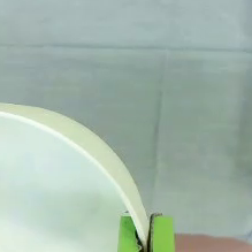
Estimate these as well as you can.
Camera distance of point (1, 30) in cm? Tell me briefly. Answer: Around 37 cm.
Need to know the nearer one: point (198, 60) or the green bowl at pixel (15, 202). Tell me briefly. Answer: The green bowl at pixel (15, 202) sits closer.
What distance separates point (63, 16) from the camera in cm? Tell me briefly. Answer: It's about 36 cm away.
